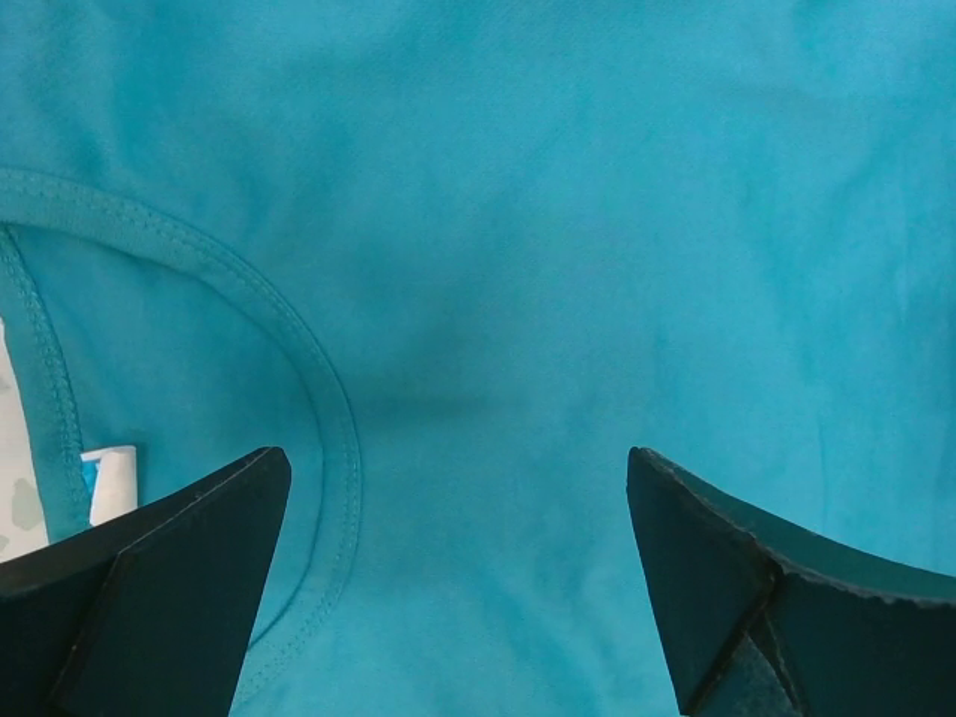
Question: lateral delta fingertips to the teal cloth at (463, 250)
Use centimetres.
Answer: Right: 0.1 centimetres

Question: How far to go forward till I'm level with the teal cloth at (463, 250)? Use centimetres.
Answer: 7.3 centimetres

